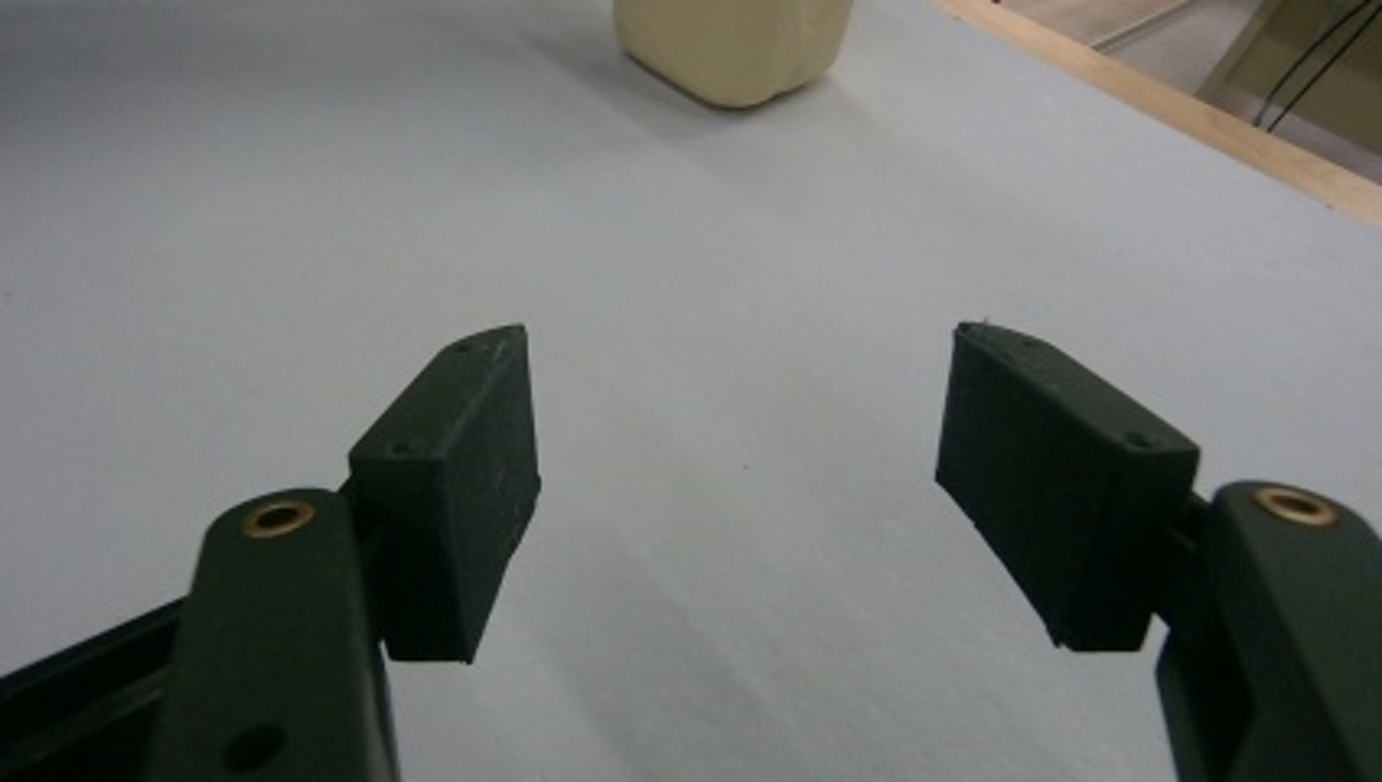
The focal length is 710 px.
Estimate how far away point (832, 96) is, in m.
0.32
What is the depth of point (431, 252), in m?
0.23
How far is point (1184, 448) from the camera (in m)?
0.07
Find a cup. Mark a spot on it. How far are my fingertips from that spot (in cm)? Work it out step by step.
Where the fingertips would meet: at (746, 431), depth ≈ 11.2 cm
Cup: at (735, 47), depth ≈ 27.3 cm
Forward = object depth − fingertip depth = 27.3 − 11.2 = 16.1 cm
Right of the fingertips ≈ 0.9 cm
Down from the fingertips ≈ -13.9 cm
Distance = √(forward² + right² + down²) = √(16.1² + 0.9² + (-13.9)²) = 21.3 cm
